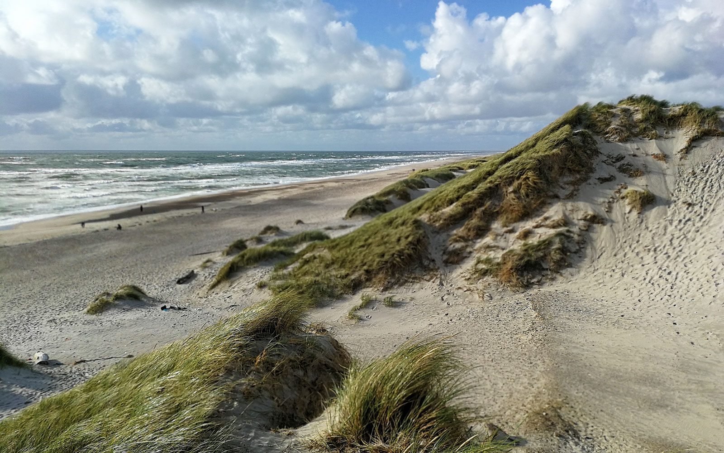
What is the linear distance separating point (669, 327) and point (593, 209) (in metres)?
4.56

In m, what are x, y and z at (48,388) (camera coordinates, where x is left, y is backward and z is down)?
(5.21, -6.64, 2.69)

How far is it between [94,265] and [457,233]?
655 inches

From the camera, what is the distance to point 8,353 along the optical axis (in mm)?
7355

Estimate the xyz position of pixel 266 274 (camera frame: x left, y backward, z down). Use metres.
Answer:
(3.41, -14.28, 1.73)

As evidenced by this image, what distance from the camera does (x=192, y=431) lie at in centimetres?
313

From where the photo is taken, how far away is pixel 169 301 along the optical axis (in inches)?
544

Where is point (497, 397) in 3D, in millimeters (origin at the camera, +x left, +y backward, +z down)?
(-1928, -5695, 2432)

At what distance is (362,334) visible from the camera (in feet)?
28.2

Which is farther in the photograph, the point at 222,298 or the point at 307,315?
the point at 222,298

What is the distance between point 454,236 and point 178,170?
75.8 m

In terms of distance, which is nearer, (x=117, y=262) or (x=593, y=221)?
(x=593, y=221)

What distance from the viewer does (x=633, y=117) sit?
13.2m

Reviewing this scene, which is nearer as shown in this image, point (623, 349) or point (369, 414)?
point (369, 414)

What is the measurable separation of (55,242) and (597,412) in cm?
2653

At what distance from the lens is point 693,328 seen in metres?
7.34

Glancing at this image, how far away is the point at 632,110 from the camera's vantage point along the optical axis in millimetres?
13414

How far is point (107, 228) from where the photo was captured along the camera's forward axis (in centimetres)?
2569

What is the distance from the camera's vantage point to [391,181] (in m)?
50.9

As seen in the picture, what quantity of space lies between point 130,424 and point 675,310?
9.48 meters

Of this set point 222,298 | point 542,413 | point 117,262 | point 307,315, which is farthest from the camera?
point 117,262

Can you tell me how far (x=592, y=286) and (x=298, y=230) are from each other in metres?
16.0

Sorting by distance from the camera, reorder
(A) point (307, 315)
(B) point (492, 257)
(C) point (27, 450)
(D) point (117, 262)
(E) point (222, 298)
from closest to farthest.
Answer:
(C) point (27, 450)
(A) point (307, 315)
(B) point (492, 257)
(E) point (222, 298)
(D) point (117, 262)
